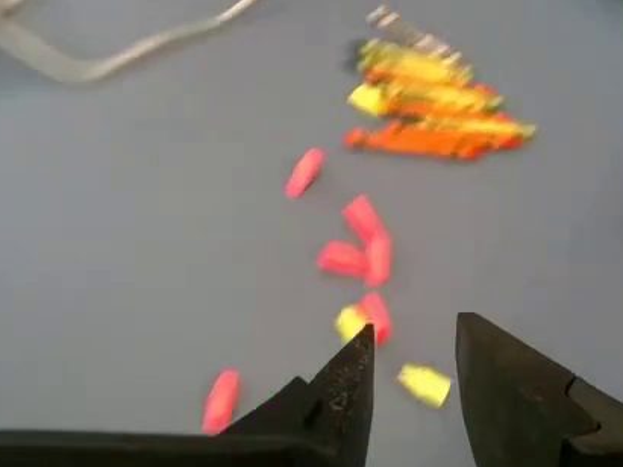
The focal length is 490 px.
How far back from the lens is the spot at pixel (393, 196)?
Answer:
Its depth is about 11.7 inches.
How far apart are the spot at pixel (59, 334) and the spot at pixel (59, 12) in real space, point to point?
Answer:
Best guess: 9.5 inches.
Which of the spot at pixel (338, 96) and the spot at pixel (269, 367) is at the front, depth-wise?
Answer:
The spot at pixel (269, 367) is closest.
